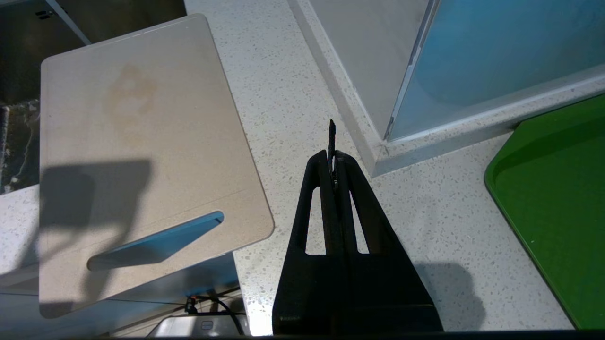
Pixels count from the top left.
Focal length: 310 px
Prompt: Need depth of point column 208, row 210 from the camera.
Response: Approximately 33.8 cm.

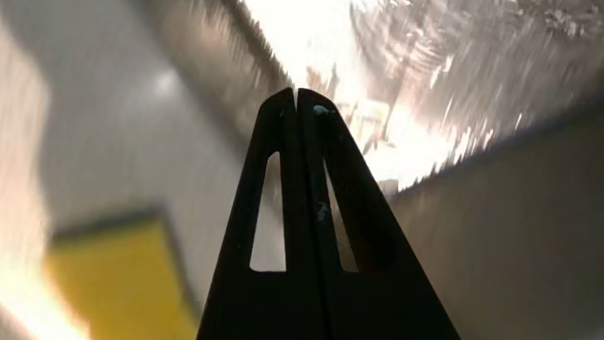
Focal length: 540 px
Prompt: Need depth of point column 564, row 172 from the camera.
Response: Approximately 45.9 cm.

